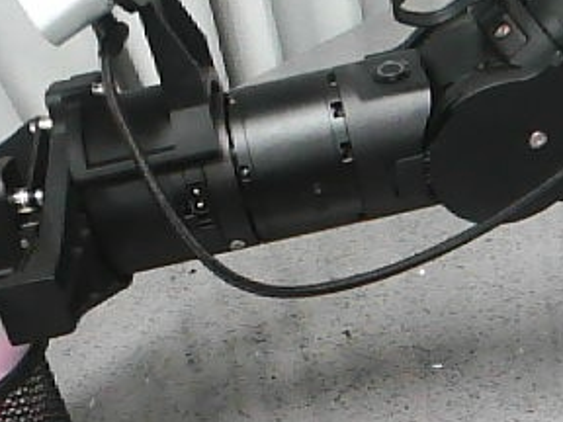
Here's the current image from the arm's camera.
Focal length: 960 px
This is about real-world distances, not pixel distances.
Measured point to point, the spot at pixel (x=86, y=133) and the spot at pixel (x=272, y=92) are six centimetres apart.
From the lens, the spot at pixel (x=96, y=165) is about thirty-one centimetres away.
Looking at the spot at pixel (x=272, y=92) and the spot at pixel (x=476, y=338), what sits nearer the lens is the spot at pixel (x=272, y=92).
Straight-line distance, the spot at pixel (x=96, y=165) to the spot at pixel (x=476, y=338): twenty-three centimetres.
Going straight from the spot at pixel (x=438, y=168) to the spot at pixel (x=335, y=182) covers three centimetres.
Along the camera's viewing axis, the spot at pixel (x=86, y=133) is thirty-two centimetres out.
